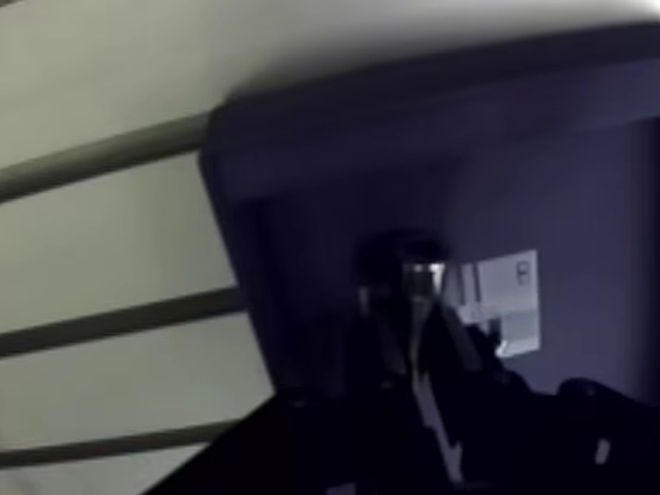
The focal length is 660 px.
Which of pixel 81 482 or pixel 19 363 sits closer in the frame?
pixel 19 363

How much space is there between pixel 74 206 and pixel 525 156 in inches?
4.62

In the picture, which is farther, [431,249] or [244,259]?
[431,249]

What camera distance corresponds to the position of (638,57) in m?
0.126

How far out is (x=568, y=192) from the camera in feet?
0.545

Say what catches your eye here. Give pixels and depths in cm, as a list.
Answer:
- white label (503, 295): 18.0 cm
- dark tray (467, 96): 12.8 cm

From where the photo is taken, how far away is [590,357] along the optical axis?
196 mm

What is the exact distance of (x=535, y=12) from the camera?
14.8cm

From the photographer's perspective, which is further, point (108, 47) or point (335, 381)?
point (335, 381)

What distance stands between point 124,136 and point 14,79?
33 millimetres

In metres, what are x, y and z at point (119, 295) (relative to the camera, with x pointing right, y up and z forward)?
(-0.059, -0.013, 0.179)

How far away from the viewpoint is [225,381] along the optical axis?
198mm

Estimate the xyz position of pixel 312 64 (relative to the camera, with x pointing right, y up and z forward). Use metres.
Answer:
(-0.004, 0.043, 0.151)

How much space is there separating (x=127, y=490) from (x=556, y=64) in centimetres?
20.0

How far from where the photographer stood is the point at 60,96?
0.149 m

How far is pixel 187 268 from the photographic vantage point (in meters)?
0.177

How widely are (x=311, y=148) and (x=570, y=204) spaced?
0.256ft

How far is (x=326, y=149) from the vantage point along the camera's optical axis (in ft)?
0.428
